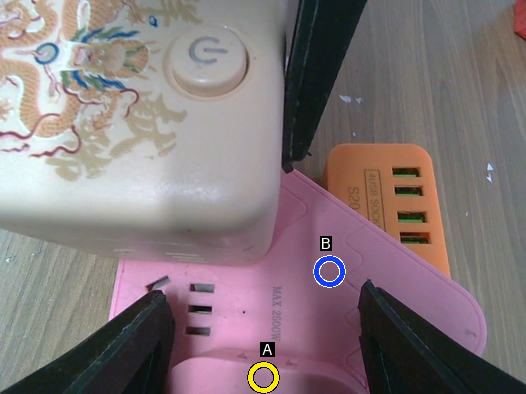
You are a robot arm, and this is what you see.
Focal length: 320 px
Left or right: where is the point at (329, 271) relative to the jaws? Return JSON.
{"estimate": "right"}
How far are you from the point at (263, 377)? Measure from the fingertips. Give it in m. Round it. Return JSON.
{"estimate_m": 0.02}
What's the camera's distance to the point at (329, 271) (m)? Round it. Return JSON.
{"estimate_m": 0.10}
